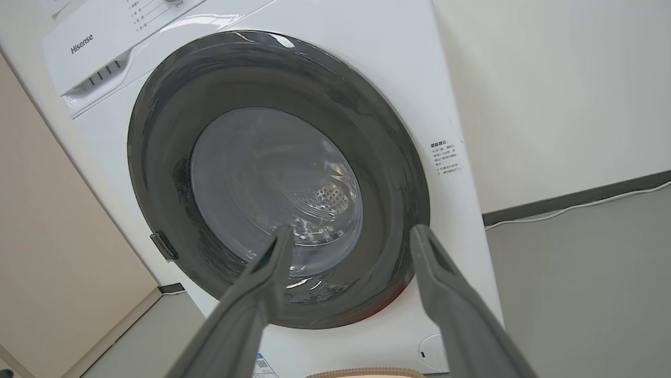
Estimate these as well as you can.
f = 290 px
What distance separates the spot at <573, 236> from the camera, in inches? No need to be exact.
About 29 in
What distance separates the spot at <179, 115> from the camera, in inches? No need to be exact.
About 17 in
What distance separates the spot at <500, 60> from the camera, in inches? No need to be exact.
About 27 in
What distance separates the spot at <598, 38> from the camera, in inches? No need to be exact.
About 24 in
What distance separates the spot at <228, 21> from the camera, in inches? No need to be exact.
About 15 in
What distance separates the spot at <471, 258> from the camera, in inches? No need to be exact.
About 17 in
